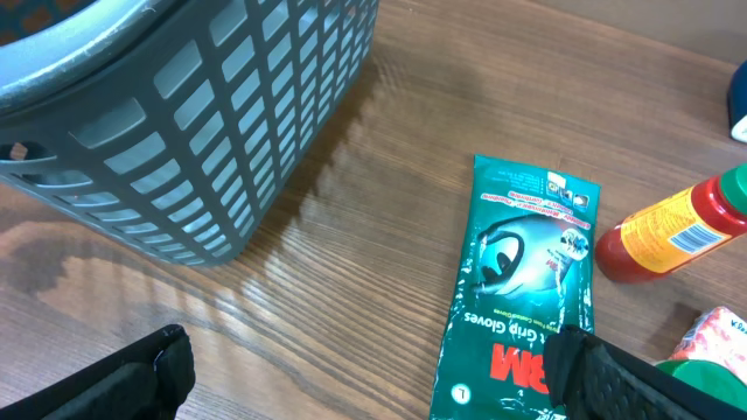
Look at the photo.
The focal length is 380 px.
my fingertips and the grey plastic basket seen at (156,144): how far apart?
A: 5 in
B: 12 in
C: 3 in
A

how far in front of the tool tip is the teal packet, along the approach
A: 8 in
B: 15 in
A

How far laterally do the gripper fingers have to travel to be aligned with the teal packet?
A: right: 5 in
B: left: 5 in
A

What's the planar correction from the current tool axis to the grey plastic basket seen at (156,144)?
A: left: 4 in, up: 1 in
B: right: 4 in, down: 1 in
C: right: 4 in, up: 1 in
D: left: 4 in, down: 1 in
A

